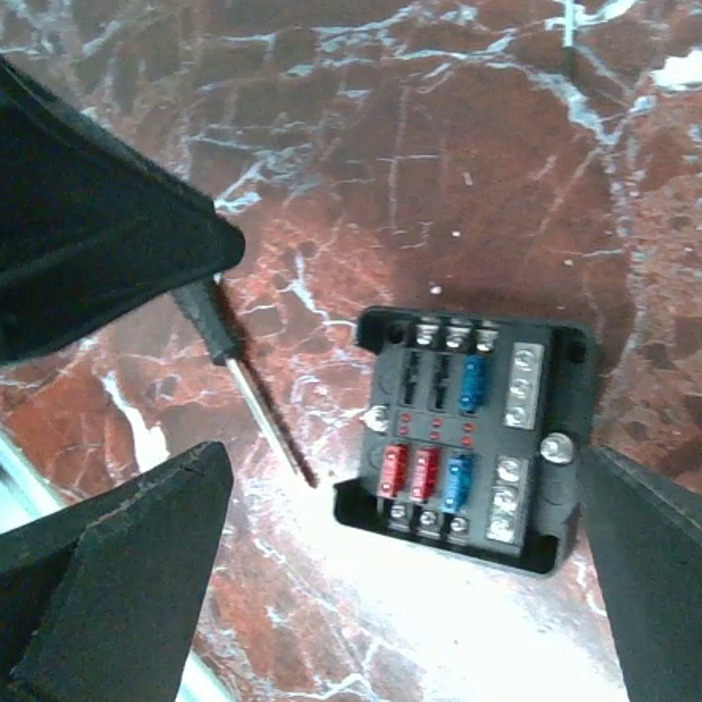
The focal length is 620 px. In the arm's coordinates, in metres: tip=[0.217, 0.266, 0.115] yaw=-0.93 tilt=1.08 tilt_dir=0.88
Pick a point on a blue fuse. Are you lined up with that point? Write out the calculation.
Blue fuse: pixel (460, 466)
Where the gripper would land, going straight down: (480, 462)
Offset right in the picture ~ -0.005 m
Offset up in the picture ~ -0.002 m
Picture right, in the arm's axes = (cos(yaw), sin(yaw)) = (cos(-0.93), sin(-0.93)) = (0.598, -0.802)
Picture up, in the arm's axes = (-sin(yaw), cos(yaw)) = (0.802, 0.598)
Move = offset right * picture right + offset up * picture up = -0.005 * (0.598, -0.802) + (-0.002) * (0.802, 0.598) = (-0.005, 0.003) m
Goal = tip + move = (0.217, 0.266) + (-0.005, 0.003) = (0.212, 0.269) m
Distance to move = sqrt((-0.005)**2 + 0.003**2) = 0.006 m
Lined up (within 0.02 m)? 0.006 < 0.02, so yes
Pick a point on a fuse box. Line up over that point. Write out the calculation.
Fuse box: pixel (477, 419)
Where the gripper would land, going straight down: (480, 462)
Offset right in the picture ~ -0.001 m
Offset up in the picture ~ 0.015 m
Picture right, in the arm's axes = (cos(yaw), sin(yaw)) = (cos(-0.93), sin(-0.93)) = (0.598, -0.802)
Picture up, in the arm's axes = (-sin(yaw), cos(yaw)) = (0.802, 0.598)
Move = offset right * picture right + offset up * picture up = -0.001 * (0.598, -0.802) + 0.015 * (0.802, 0.598) = (0.011, 0.010) m
Goal = tip + move = (0.217, 0.266) + (0.011, 0.010) = (0.228, 0.276) m
Distance to move = sqrt(0.011**2 + 0.010**2) = 0.015 m
Lined up already (within 0.02 m)? 0.015 < 0.02, so yes
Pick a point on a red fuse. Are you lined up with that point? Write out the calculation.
Red fuse: pixel (396, 454)
Where the gripper would land, going straight down: (480, 462)
Offset right in the picture ~ -0.030 m
Offset up in the picture ~ 0.003 m
Picture right, in the arm's axes = (cos(yaw), sin(yaw)) = (cos(-0.93), sin(-0.93)) = (0.598, -0.802)
Picture up, in the arm's axes = (-sin(yaw), cos(yaw)) = (0.802, 0.598)
Move = offset right * picture right + offset up * picture up = -0.030 * (0.598, -0.802) + 0.003 * (0.802, 0.598) = (-0.016, 0.026) m
Goal = tip + move = (0.217, 0.266) + (-0.016, 0.026) = (0.201, 0.292) m
Distance to move = sqrt((-0.016)**2 + 0.026**2) = 0.031 m
Lined up (within 0.02 m)? 0.031 >= 0.02, so no
